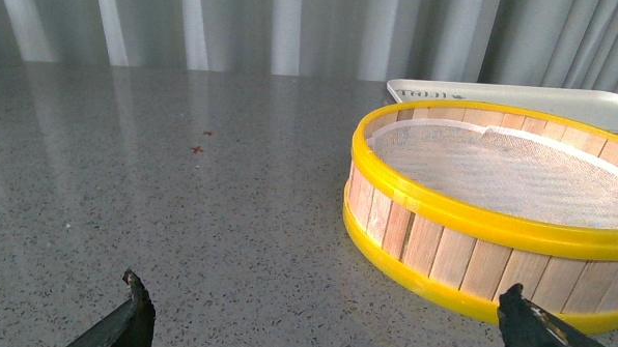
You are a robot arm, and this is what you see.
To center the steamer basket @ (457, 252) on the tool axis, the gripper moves 85 mm right and 58 mm down.
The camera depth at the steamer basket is 224 mm.
